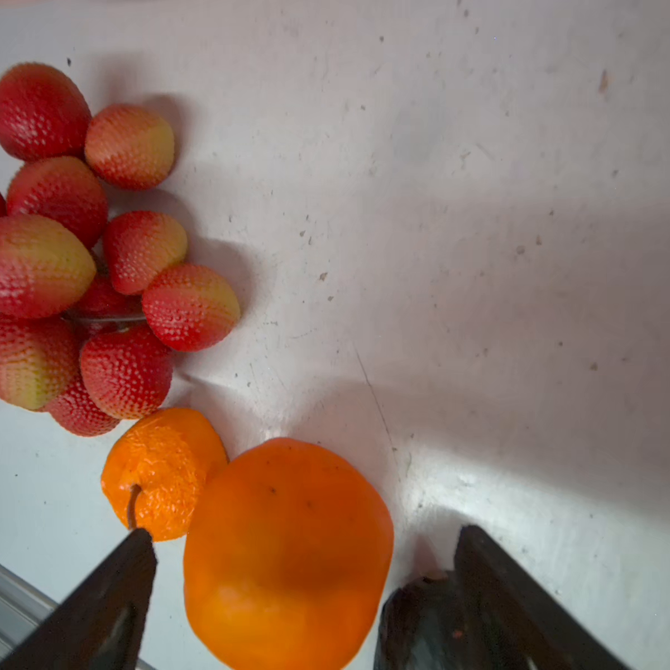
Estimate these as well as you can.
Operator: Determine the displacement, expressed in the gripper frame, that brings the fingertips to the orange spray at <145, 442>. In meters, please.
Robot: No orange spray in this image
